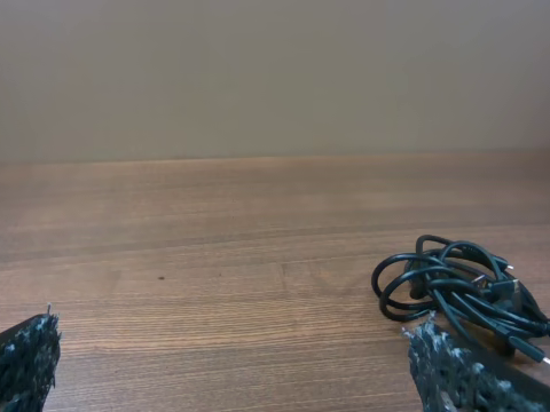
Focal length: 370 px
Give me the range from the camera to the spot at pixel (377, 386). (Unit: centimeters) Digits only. 27.4
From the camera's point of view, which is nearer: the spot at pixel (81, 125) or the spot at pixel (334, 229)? spot at pixel (334, 229)
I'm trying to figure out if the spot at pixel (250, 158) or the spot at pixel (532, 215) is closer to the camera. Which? spot at pixel (532, 215)
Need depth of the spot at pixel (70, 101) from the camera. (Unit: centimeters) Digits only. 53.6
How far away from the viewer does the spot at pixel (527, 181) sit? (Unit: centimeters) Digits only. 58.5
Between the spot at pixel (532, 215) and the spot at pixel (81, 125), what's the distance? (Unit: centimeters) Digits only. 64.6
